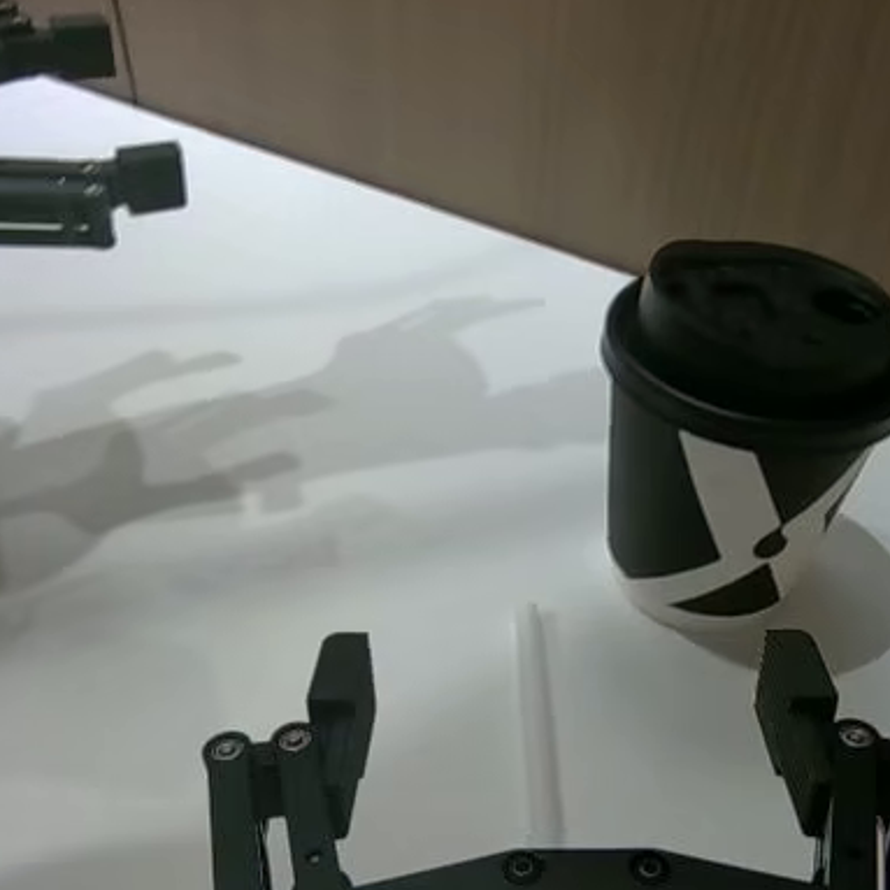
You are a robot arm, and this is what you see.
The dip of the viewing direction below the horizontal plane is 38°.
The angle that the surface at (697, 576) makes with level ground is 82°.
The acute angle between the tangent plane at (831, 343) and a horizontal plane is 1°.
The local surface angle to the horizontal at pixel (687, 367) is 72°.
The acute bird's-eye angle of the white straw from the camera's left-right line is 90°.
